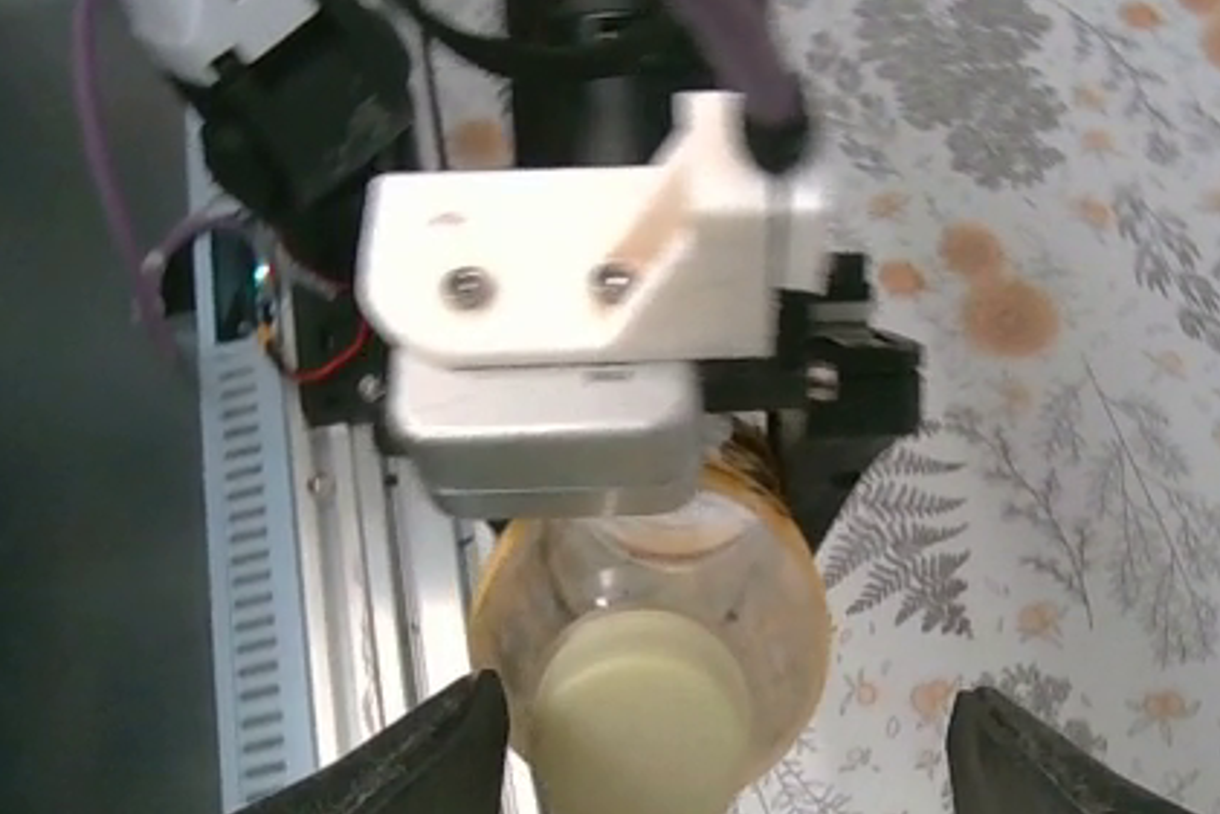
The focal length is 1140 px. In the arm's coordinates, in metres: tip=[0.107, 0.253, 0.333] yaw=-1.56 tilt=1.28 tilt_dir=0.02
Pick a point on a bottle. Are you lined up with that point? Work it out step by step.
Bottle: at (665, 647)
Going straight down, the gripper lands at: (725, 709)
Gap right in the image ≈ -0.008 m
Gap up in the image ≈ 0.008 m
Image right, in the arm's axes = (cos(yaw), sin(yaw)) = (cos(-1.56), sin(-1.56)) = (0.011, -1.000)
Image up, in the arm's axes = (-sin(yaw), cos(yaw)) = (1.000, 0.011)
Move = gap right · image right + gap up · image up = -0.008 · (0.011, -1.000) + 0.008 · (1.000, 0.011) = (0.008, 0.008) m
Target = tip + move = (0.107, 0.253) + (0.008, 0.008) = (0.115, 0.261) m
Distance to move = √(0.008² + 0.008²) = 0.011 m
Lined up (within 0.02 m)? 0.011 < 0.02, so yes
